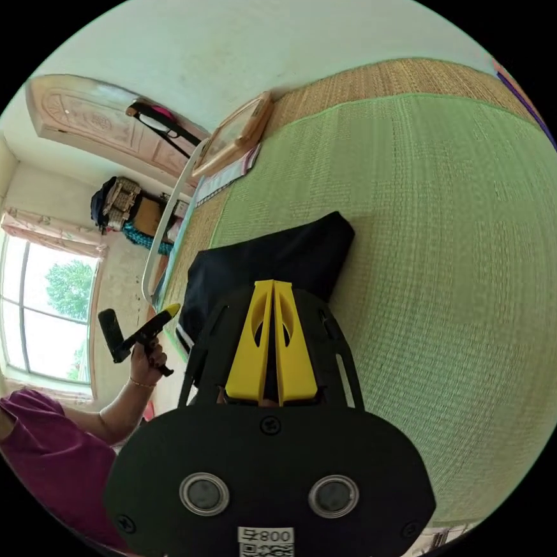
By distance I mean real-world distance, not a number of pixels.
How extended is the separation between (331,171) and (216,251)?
32.6 centimetres

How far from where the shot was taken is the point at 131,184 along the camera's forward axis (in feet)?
5.135

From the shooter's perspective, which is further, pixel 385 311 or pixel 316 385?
pixel 385 311

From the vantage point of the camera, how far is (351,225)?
0.967ft

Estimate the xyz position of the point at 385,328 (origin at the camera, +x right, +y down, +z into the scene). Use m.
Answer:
(0.152, 0.069, 0.221)

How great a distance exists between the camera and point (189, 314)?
17.04 inches

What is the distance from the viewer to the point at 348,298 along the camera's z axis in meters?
0.268

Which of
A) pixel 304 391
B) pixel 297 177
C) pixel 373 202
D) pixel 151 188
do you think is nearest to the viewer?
pixel 304 391

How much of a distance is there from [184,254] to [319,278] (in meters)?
0.686

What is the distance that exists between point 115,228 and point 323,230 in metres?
2.774

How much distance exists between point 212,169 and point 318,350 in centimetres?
86.0

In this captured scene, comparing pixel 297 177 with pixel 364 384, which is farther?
pixel 297 177

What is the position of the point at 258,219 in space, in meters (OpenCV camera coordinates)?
(-0.051, -0.154, 0.454)

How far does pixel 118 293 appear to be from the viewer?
7.597ft

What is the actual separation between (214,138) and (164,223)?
0.552 m

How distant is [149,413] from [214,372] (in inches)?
156.41

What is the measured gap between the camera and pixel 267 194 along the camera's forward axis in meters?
0.459

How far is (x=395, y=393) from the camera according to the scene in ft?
0.600

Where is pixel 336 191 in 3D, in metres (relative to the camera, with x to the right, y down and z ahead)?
(0.118, -0.175, 0.328)

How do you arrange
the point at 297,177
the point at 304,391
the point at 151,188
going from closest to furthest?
1. the point at 304,391
2. the point at 297,177
3. the point at 151,188

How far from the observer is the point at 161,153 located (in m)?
1.242

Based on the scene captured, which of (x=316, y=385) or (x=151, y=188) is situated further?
(x=151, y=188)

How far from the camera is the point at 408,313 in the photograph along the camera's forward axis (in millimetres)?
207
